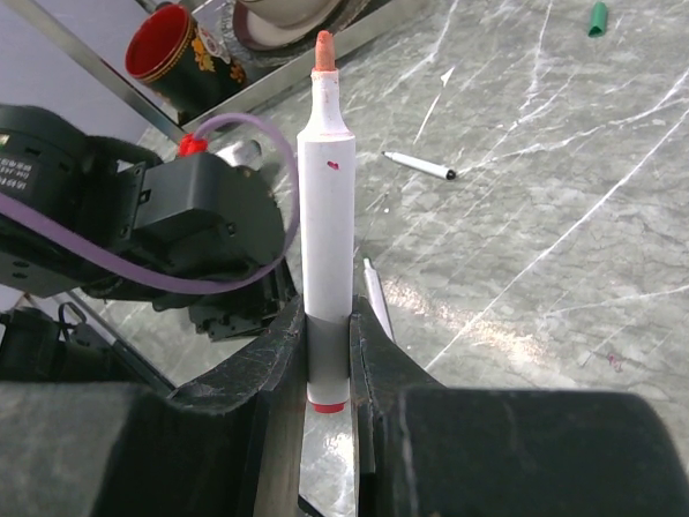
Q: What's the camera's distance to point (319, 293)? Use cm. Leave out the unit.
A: 12.0
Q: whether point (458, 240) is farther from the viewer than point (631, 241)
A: yes
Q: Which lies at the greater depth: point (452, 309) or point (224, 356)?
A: point (224, 356)
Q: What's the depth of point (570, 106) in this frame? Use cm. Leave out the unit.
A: 38.6
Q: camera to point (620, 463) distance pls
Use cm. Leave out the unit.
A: 3.1
